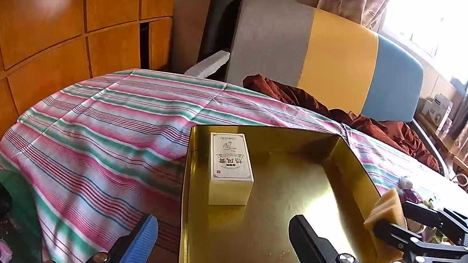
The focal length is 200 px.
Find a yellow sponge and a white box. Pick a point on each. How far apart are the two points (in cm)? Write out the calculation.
Yellow sponge: pixel (388, 209), depth ≈ 13.5 cm
White box: pixel (230, 164), depth ≈ 25.4 cm
Gap in the image plane ≈ 14.9 cm
Depth gap = 25.4 - 13.5 = 11.9 cm
Straight-line distance = sqrt(gap in the image plane^2 + depth gap^2) = sqrt(14.9^2 + 11.9^2) = 19.1 cm
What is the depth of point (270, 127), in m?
0.328
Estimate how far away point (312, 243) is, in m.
0.083
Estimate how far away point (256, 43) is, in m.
0.893
